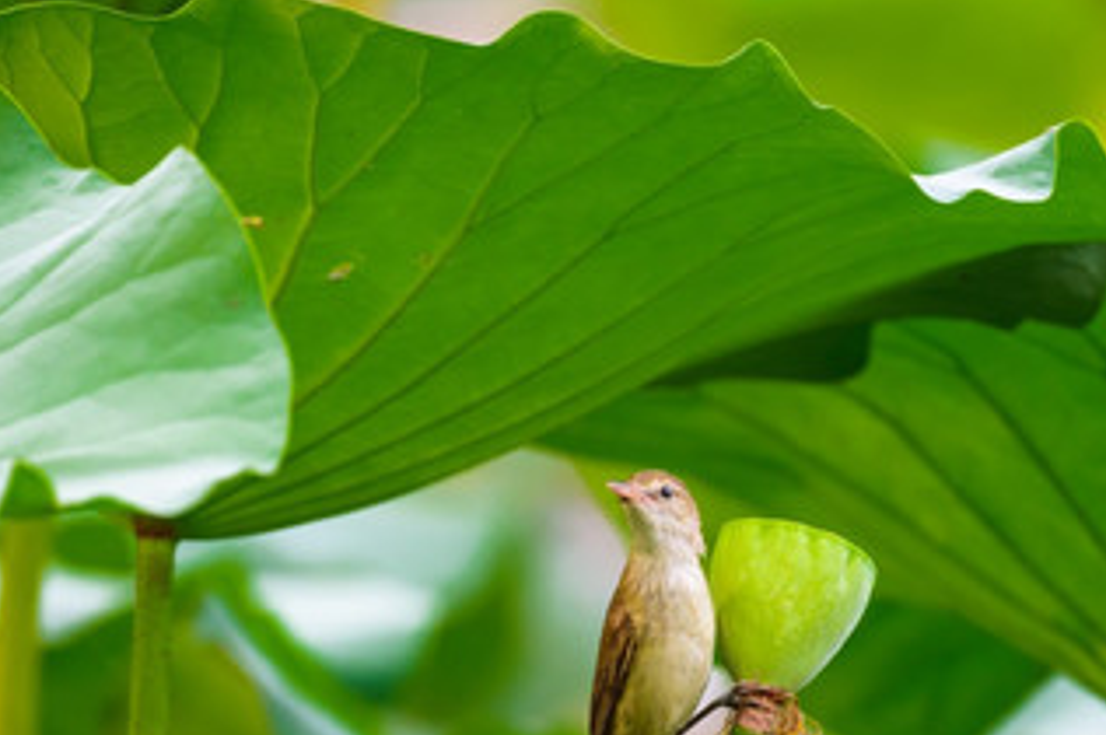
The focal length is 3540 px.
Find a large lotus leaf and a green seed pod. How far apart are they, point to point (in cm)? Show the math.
Large lotus leaf: at (523, 211), depth ≈ 153.1 cm
Green seed pod: at (785, 600), depth ≈ 142.1 cm
Gap across the image ≈ 20.0 cm
Depth gap = 153.1 - 142.1 = 11.0 cm
Straight-line distance = √(gap across the image² + depth gap²) = √(20.0² + 11.0²) = 22.8 cm
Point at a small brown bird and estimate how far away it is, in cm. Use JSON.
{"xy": [645, 666], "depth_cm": 143.1}
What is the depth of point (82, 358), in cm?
138.3
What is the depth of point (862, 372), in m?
1.786
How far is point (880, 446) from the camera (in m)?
1.817
